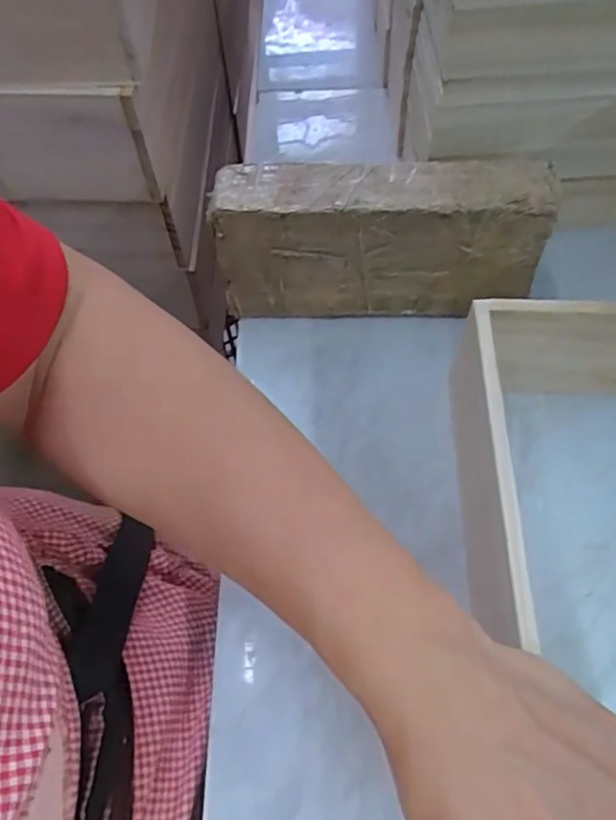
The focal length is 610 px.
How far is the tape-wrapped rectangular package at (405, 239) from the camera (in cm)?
41.0
